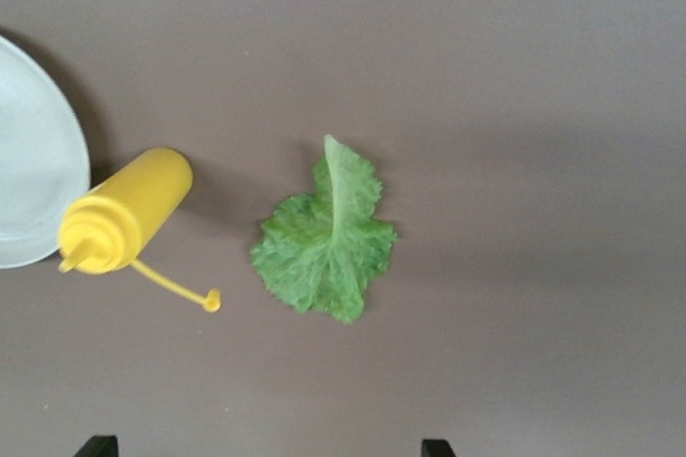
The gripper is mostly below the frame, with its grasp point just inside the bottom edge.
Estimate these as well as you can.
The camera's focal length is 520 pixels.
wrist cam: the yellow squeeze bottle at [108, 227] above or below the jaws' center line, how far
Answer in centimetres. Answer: up: 6.5 centimetres
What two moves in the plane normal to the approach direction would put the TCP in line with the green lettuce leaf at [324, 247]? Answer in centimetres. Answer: right: 2.6 centimetres, up: 4.2 centimetres
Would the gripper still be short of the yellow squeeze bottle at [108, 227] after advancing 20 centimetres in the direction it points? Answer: no
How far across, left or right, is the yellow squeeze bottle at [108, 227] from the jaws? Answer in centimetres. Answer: left: 10.0 centimetres
